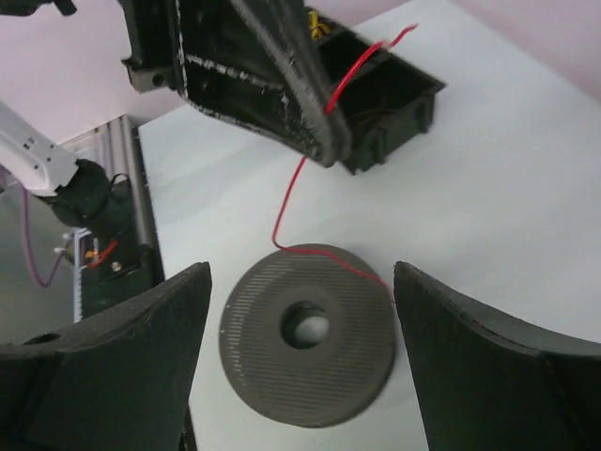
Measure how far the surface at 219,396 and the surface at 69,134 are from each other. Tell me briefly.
Around 67.5 centimeters, point to point.
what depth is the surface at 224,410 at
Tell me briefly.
Roughly 44.2 centimeters from the viewpoint.
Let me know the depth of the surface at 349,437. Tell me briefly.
Looks like 39.5 centimeters.
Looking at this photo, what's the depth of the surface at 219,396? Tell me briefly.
45.1 centimeters.
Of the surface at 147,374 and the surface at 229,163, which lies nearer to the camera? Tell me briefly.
It's the surface at 147,374.
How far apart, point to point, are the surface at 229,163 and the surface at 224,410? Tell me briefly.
I'd say 40.2 centimeters.
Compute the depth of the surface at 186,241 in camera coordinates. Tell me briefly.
59.2 centimeters from the camera.
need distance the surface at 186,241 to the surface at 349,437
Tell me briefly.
Approximately 37.2 centimeters.
